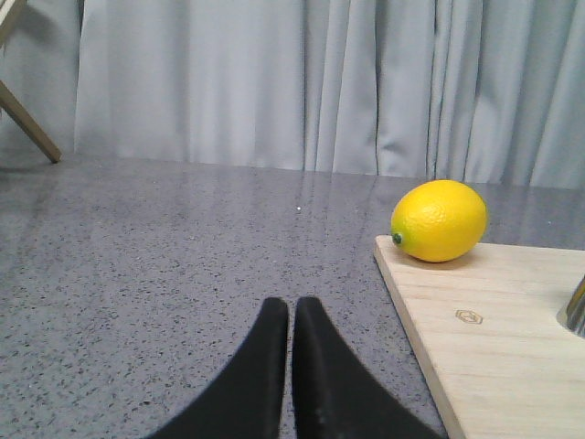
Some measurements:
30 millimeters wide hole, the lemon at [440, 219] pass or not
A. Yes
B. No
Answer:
B
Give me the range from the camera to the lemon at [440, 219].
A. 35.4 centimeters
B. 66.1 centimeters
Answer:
A
